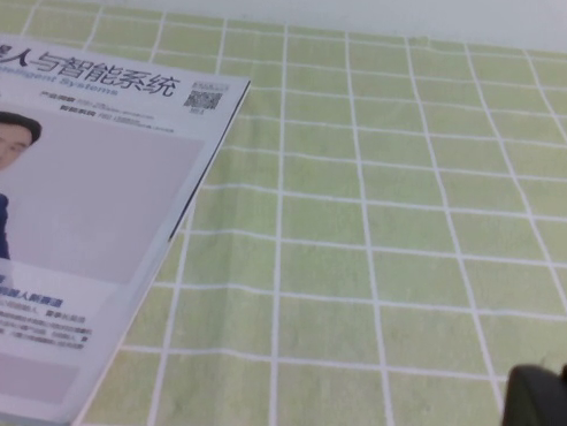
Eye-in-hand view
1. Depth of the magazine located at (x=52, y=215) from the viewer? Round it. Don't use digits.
Thirty-six centimetres
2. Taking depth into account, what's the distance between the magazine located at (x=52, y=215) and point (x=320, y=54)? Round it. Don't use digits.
Twenty-six centimetres
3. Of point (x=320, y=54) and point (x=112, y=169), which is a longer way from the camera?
Point (x=320, y=54)
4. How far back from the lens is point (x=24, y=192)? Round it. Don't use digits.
Thirty-seven centimetres
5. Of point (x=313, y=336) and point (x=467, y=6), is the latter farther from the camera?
Yes
